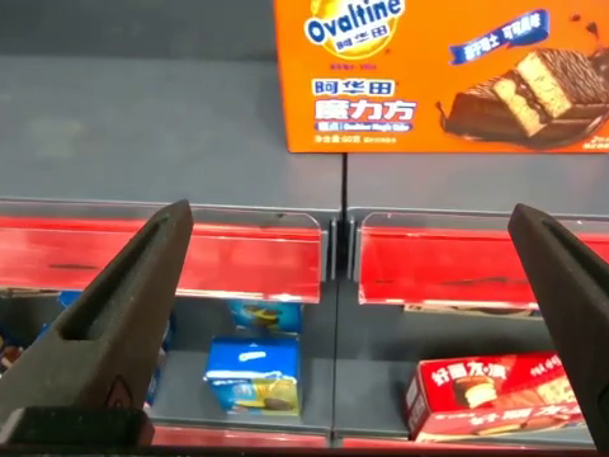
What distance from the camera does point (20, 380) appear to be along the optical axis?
0.07m

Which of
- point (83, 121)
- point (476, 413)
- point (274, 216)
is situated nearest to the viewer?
point (274, 216)

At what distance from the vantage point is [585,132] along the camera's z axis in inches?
8.39

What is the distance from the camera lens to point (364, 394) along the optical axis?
57.2cm

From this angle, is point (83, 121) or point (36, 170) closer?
point (36, 170)

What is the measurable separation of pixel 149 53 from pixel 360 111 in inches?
7.45

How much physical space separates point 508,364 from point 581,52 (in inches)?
15.02

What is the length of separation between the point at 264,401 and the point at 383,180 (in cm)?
38.2

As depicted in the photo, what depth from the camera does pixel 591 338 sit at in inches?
3.27

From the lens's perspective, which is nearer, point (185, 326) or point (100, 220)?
point (100, 220)

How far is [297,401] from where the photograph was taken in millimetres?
505

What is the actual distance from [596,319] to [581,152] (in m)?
0.18

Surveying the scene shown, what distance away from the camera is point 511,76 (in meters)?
0.19

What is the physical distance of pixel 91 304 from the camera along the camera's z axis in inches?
3.34

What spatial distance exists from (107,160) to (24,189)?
0.04 m

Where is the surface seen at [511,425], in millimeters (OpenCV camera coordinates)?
(248, 235, 481)

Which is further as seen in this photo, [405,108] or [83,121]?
[83,121]

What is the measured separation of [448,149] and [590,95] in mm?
71

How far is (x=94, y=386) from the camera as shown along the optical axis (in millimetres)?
70

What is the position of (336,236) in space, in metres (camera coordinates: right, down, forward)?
(0.017, 0.004, 0.217)

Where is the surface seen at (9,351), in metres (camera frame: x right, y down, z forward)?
(-0.385, 0.160, 0.560)

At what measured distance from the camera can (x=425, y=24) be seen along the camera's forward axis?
6.98 inches

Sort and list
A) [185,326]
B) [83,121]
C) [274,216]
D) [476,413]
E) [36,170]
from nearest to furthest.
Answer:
[274,216] → [36,170] → [83,121] → [476,413] → [185,326]
